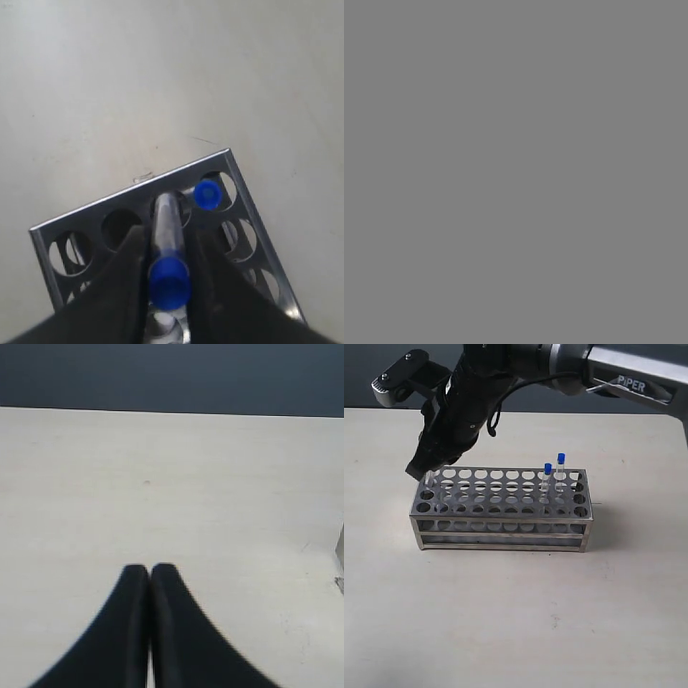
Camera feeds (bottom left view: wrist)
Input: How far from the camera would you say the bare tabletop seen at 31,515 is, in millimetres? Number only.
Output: 471
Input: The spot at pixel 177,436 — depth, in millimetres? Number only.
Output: 640
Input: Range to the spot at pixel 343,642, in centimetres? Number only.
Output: 36.4
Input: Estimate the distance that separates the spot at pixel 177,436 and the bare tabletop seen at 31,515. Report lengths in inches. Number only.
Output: 9.8
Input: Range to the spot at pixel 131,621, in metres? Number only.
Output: 0.089
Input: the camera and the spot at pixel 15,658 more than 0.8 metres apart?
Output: No
